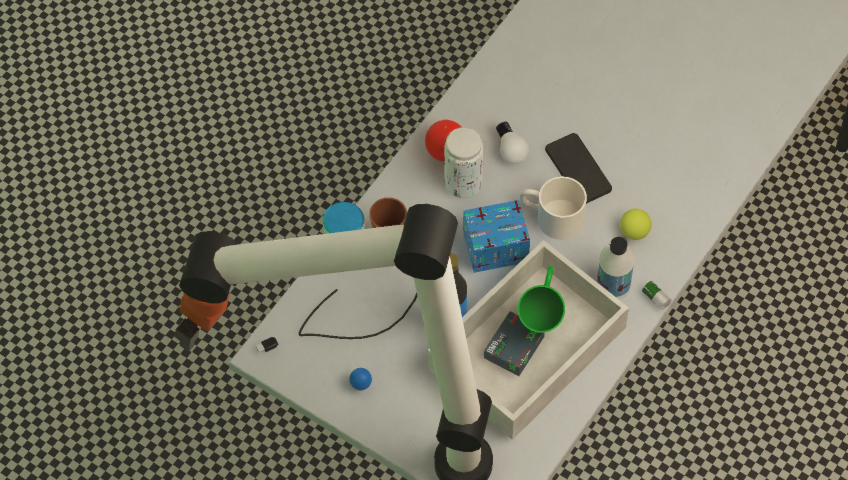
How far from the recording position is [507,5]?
218.75 inches

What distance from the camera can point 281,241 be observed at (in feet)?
11.424

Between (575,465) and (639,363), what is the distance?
0.927ft

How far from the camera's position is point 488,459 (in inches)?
157.09

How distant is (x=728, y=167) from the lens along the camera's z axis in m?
4.318

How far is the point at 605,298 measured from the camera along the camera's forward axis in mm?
4110

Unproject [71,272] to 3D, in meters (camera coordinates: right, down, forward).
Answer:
(-0.785, 0.072, 5.205)

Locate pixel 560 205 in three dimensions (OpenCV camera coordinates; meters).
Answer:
(0.250, -0.063, 4.275)

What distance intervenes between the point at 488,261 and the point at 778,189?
1.315 meters

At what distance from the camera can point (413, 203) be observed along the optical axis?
4.285 meters

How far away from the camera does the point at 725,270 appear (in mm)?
5193

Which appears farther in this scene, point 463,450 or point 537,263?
point 537,263

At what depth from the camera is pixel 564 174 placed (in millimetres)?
4303

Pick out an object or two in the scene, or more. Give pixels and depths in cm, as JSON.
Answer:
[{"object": "battery", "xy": [656, 295], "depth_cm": 415.7}, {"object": "mug", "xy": [541, 306], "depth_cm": 410.8}]

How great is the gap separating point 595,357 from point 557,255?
0.192 meters

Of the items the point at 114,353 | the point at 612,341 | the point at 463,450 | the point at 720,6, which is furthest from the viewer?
the point at 114,353

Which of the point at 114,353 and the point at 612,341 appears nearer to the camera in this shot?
the point at 612,341

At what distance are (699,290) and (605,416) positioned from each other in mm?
377
